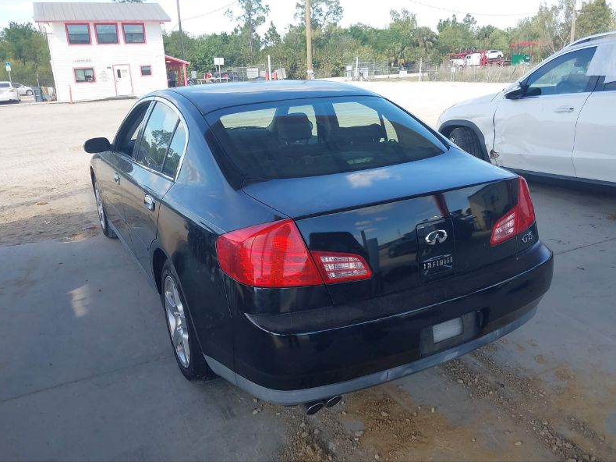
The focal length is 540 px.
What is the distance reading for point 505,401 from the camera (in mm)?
2888

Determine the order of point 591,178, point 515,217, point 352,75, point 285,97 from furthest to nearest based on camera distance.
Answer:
point 352,75
point 591,178
point 285,97
point 515,217

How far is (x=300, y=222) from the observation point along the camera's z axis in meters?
2.27

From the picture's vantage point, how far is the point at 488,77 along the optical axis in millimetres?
37051

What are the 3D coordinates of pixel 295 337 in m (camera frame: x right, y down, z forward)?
(-0.05, 0.43, 2.22)

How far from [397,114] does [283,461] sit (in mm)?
2249

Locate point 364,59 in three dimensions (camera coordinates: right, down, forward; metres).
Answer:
(6.34, -19.19, 60.88)

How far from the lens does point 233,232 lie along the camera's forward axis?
2.36 m

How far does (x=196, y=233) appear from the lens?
2623mm

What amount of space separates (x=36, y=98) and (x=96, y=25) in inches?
279

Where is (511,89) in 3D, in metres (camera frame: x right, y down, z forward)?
(2.46, -1.72, 6.59)

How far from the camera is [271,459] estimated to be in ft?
8.45

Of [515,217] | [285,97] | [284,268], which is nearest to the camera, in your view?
[284,268]

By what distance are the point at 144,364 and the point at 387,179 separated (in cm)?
192

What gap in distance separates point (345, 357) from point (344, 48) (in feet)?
228

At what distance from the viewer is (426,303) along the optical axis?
7.88 ft

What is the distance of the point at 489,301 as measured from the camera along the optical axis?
259cm

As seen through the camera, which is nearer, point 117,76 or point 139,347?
point 139,347

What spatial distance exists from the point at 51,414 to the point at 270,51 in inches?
2543

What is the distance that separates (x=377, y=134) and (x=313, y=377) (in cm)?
166

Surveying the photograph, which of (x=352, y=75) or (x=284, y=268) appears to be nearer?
(x=284, y=268)

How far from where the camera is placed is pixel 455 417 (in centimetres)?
279

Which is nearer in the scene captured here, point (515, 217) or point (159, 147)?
point (515, 217)
